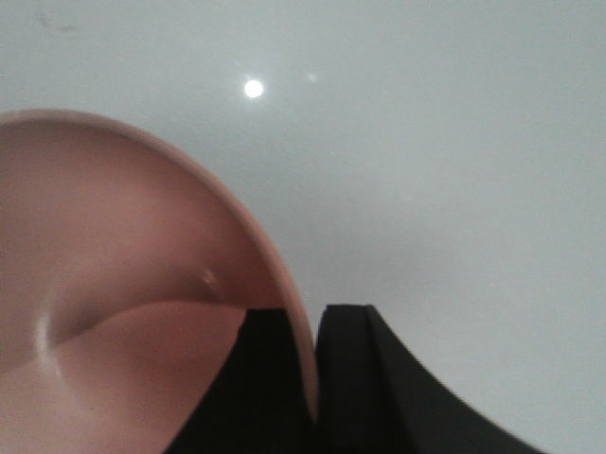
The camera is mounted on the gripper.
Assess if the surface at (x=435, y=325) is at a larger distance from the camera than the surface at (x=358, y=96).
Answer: No
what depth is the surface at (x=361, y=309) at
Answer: About 11.2 centimeters
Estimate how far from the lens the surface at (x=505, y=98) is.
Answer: About 26.2 centimeters
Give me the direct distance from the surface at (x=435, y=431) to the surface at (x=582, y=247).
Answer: About 21.0 centimeters
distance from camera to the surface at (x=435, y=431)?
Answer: About 6.9 centimeters
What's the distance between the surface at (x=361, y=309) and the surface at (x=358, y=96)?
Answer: About 18.6 centimeters
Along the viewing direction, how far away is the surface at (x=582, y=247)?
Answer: About 23.8 centimeters
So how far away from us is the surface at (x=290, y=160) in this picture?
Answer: About 26.6 centimeters
